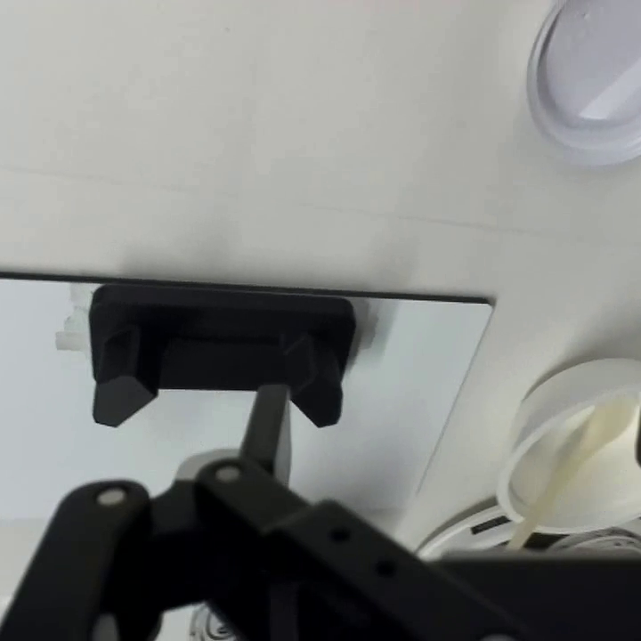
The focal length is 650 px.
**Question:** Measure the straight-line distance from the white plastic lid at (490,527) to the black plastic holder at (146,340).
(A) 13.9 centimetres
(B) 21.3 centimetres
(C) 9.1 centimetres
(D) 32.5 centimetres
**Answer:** D

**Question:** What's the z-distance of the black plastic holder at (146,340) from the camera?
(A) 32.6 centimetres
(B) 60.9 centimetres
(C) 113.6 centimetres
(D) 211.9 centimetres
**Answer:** A

